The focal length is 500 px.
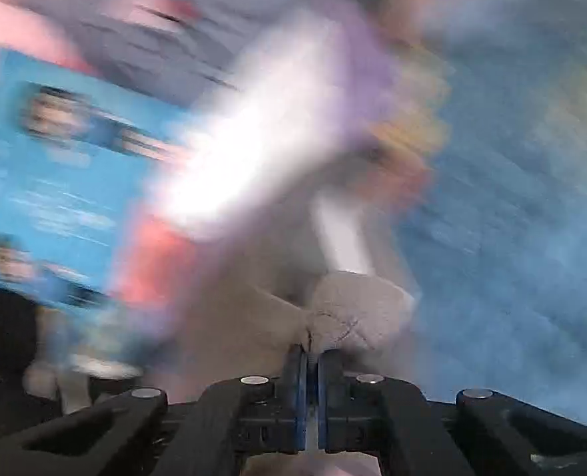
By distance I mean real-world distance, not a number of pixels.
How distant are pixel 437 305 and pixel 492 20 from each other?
7.90 inches

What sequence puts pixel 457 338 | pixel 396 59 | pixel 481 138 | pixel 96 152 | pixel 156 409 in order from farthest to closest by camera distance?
pixel 96 152, pixel 396 59, pixel 481 138, pixel 457 338, pixel 156 409

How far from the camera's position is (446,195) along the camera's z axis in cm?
26.0

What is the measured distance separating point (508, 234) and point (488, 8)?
17.3 cm

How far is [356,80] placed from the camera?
14.52 inches

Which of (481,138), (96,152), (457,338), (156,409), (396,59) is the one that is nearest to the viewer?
(156,409)

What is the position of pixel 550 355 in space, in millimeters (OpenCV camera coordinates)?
(98, 45, 168)

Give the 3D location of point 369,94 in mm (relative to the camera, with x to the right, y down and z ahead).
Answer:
(56, -107, 356)

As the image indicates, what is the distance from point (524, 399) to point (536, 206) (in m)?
0.089

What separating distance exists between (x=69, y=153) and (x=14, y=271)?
220 millimetres

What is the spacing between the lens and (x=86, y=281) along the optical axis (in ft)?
2.322

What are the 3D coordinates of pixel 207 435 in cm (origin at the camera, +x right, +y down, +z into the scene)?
(-1.4, 3.1, 7.4)

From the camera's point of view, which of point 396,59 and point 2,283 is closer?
point 396,59

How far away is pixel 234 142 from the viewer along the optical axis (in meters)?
0.436

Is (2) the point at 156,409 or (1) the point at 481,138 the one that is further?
(1) the point at 481,138

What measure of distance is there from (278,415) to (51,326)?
0.880 metres

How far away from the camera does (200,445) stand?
0.232 ft

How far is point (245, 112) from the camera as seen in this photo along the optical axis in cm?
44.4

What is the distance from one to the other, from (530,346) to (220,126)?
0.360m

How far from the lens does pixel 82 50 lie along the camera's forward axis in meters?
0.747

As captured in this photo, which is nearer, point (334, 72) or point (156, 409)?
point (156, 409)

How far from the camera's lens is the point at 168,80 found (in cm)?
74.3

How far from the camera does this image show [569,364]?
0.522 feet
